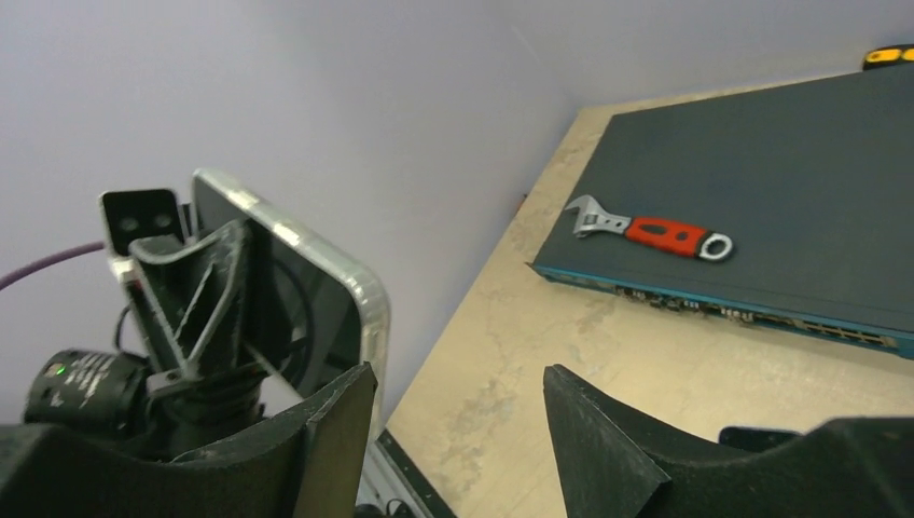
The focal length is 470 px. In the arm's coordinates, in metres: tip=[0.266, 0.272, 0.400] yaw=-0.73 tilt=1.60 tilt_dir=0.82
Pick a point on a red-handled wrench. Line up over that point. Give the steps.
Red-handled wrench: at (687, 240)
Where the gripper would land: below the picture
Gap right in the picture ≈ 0.034 m
Gap up in the picture ≈ 0.299 m
Picture right, in the arm's axes = (cos(yaw), sin(yaw)) = (cos(-0.73), sin(-0.73)) = (0.745, -0.667)
Picture up, in the arm's axes = (-sin(yaw), cos(yaw)) = (0.667, 0.745)
Move = gap right × picture right + gap up × picture up = 0.034 × (0.745, -0.667) + 0.299 × (0.667, 0.745) = (0.225, 0.200) m
Goal = tip + move = (0.266, 0.272) + (0.225, 0.200) = (0.491, 0.472) m
Distance to move = √(0.225² + 0.200²) = 0.301 m
Already lined up (within 0.02 m)? 0.301 ≥ 0.02, so no
